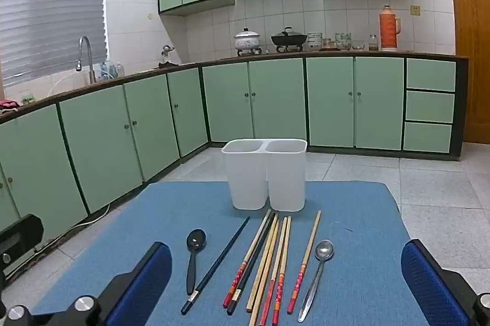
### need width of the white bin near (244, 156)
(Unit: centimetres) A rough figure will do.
Roughly 7 centimetres.

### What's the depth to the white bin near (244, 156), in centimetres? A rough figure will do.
Roughly 48 centimetres.

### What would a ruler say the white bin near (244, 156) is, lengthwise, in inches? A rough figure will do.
Roughly 5 inches.

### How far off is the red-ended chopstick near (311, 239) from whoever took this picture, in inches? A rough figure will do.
Roughly 17 inches.

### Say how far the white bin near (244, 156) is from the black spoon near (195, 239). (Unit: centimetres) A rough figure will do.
Roughly 16 centimetres.

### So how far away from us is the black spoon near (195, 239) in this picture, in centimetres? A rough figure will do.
Roughly 43 centimetres.

